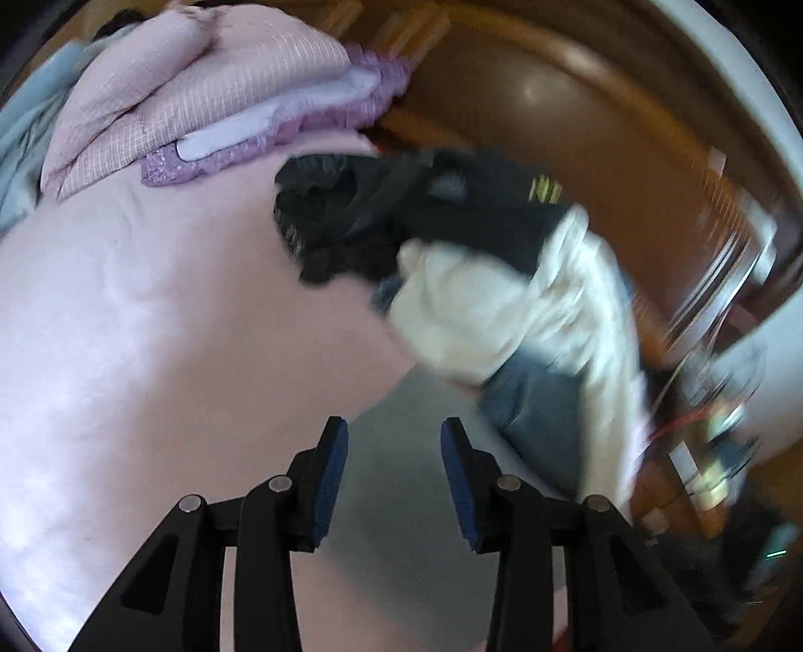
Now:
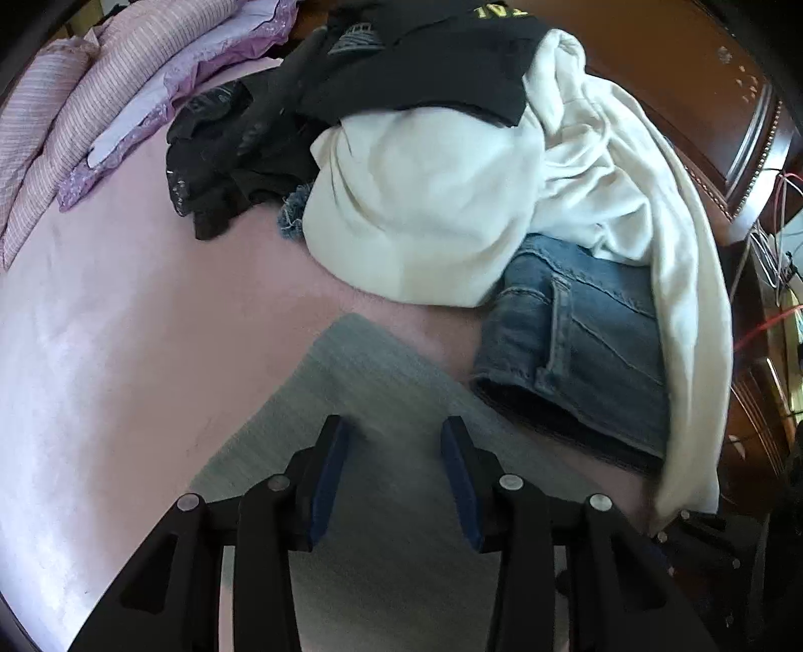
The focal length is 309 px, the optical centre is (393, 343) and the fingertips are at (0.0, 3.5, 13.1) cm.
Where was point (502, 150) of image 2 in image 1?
[516, 296]
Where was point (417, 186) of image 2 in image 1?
[466, 307]
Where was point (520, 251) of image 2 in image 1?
[508, 362]
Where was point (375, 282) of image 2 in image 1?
[425, 353]
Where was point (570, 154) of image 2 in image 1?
[553, 305]
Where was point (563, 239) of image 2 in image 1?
[533, 360]
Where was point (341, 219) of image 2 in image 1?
[415, 310]
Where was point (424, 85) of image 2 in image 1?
[487, 240]
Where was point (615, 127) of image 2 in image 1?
[585, 290]
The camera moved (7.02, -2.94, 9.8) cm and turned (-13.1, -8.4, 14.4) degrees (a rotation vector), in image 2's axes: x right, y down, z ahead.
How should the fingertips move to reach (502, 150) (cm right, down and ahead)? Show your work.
Match in image 1: (516, 296)
Lens distortion: too large to triangulate
Estimated depth ~ 12.6 cm
Right of the camera ~ 5.5 cm
Down from the camera ~ -9.7 cm
From the fingertips = (right, down, depth) - fingertips = (5.5, -9.7, 12.6) - (0.0, 3.5, 13.1) = (5.5, -13.2, -0.5) cm
If I closed now, would that point be between the fingertips? no
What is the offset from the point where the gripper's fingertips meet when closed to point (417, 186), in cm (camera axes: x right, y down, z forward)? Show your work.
Match in image 1: (466, 307)
Lens distortion: small
With the camera's turn undone = (466, 307) rotated by (13.1, 8.4, -14.4) degrees = (500, 204)
Parallax in x = 500 - 417 = 83 px
Pixels from centre = 500 - 393 = 107 px
Depth = (focal length * move right - pixels from centre * move ahead) / parallax = (309 * 7.02 - 107 * 9.8) / 83 = (2169.18 - 1048.6) / 83 = 1120.58 / 83 = 13.5 cm
Right of the camera ~ 1.2 cm
Down from the camera ~ -7.6 cm
From the fingertips = (right, down, depth) - fingertips = (1.2, -7.6, 13.5) - (0.0, 3.5, 13.1) = (1.2, -11.1, 0.4) cm
If I closed now, would that point be between the fingertips? no
